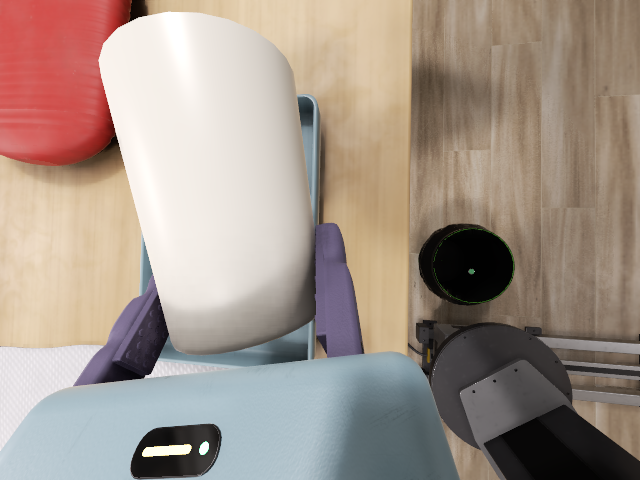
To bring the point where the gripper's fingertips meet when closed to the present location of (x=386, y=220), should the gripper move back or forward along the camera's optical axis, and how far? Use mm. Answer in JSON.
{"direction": "forward", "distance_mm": 116}

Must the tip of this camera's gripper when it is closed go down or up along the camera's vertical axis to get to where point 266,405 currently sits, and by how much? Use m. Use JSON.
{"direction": "down", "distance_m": 0.036}

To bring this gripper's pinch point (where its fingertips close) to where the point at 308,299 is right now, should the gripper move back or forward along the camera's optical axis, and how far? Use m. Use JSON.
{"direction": "back", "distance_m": 0.026}

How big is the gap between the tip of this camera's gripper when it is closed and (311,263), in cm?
2.4

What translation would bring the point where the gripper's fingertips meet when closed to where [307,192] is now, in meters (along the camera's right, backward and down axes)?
(-0.004, 0.014, -0.020)

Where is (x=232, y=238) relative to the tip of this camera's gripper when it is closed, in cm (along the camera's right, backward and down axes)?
(-2.8, 4.1, 0.1)

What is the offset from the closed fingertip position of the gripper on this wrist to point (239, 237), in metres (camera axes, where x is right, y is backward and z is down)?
(-0.025, 0.041, 0.001)

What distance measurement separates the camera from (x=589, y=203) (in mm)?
992

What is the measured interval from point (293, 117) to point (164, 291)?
8.4cm

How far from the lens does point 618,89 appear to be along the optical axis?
3.236 ft

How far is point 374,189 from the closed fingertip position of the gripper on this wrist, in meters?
0.140

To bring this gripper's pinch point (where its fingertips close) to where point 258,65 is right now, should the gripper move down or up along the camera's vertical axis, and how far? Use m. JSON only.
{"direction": "up", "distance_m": 0.061}

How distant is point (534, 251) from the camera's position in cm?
101.7

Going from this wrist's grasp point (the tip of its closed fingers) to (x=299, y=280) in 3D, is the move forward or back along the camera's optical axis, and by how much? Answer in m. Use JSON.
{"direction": "back", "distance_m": 0.029}

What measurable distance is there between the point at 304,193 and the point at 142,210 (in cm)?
5.9

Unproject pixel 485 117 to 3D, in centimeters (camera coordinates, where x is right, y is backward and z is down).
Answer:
(74.2, -105.8, -54.9)

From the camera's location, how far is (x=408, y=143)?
23.4cm

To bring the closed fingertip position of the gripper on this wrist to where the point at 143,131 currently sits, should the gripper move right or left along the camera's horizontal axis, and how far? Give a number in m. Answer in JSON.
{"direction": "left", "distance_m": 0.056}

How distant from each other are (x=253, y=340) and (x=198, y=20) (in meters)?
0.105

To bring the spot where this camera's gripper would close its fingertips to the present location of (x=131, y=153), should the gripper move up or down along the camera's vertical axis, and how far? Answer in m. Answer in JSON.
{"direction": "up", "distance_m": 0.028}
